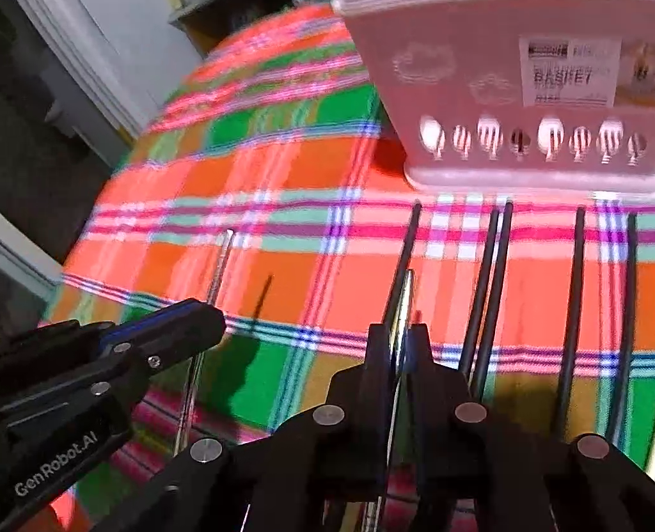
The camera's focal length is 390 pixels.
Q: Of the spot at pixel (654, 12) and the spot at pixel (609, 326), which lies nearer to the camera?
A: The spot at pixel (654, 12) is closer to the camera.
Q: Of the spot at pixel (510, 488) and the spot at pixel (236, 143), which lies nearer to the camera?
A: The spot at pixel (510, 488) is closer to the camera.
Q: Of the spot at pixel (347, 399) and the spot at pixel (449, 463), which lies nearer to the camera?
A: The spot at pixel (449, 463) is closer to the camera.
Q: Depth of the spot at pixel (489, 478) from the viewer?
A: 60 millimeters, roughly.
Q: Report the point-to-point distance between the spot at pixel (449, 463) and the spot at pixel (654, 12).
A: Somewhere around 141 millimeters.
